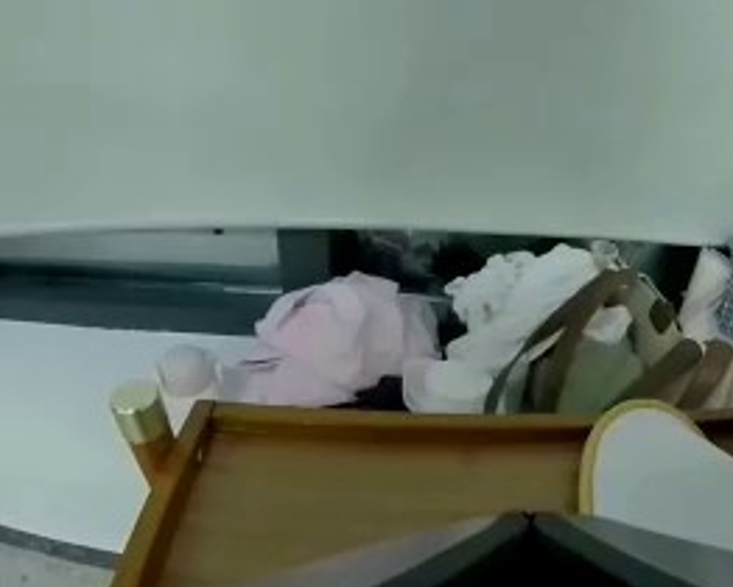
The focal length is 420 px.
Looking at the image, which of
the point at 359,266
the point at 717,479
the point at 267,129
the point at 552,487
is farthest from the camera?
the point at 359,266

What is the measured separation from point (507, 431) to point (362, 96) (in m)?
0.438

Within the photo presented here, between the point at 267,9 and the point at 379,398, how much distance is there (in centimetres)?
49.1

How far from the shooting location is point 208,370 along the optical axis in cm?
54.9

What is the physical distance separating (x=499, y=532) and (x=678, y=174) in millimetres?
678

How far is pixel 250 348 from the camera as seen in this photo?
752 mm

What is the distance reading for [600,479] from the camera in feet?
0.599

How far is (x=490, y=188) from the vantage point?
0.569 metres

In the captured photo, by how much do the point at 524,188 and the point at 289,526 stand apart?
1.717 feet

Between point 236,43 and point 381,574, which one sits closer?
point 381,574

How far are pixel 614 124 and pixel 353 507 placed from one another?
572 millimetres

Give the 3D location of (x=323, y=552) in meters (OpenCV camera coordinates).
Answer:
(-0.026, 0.116, 0.183)

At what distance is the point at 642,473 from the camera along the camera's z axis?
174mm

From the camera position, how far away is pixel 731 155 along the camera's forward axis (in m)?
0.495

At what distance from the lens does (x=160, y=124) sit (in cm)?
53.6

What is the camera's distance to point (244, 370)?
673 millimetres

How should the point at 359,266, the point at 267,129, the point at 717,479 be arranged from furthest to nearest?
1. the point at 359,266
2. the point at 267,129
3. the point at 717,479

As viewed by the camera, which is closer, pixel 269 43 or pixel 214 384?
pixel 269 43

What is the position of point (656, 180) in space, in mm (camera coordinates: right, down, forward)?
(434, -188, 537)

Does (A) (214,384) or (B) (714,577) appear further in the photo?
(A) (214,384)

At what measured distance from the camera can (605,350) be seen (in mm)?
451

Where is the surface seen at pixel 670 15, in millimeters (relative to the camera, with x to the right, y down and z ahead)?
(364, -388, 402)

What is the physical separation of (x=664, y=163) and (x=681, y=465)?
0.547m
